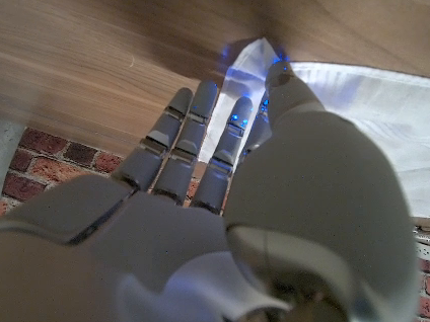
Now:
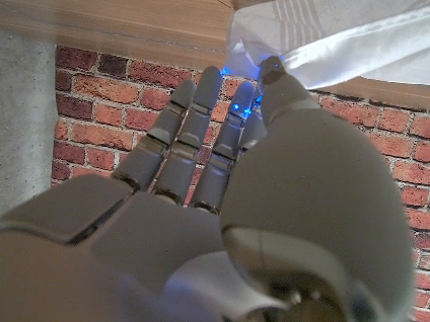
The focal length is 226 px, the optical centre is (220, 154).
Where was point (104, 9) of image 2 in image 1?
[92, 116]
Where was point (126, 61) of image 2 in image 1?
[95, 151]
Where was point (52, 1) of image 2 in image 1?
[45, 102]
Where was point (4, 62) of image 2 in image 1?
out of view
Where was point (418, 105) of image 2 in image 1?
hidden
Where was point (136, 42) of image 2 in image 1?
[111, 140]
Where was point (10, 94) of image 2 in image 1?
out of view
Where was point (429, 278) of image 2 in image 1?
out of view
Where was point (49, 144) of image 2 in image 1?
out of view
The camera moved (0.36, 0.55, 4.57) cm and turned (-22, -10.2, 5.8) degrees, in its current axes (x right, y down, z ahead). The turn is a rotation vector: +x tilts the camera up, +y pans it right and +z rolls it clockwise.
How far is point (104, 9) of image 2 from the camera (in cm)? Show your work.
In image 1: (92, 116)
Lens distortion: small, but non-square pixels can throw off triangulation
Estimated depth ≈ 31.9 cm
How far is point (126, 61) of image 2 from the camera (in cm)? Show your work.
In image 1: (95, 151)
Lens distortion: small, but non-square pixels can throw off triangulation
Estimated depth ≈ 68.6 cm
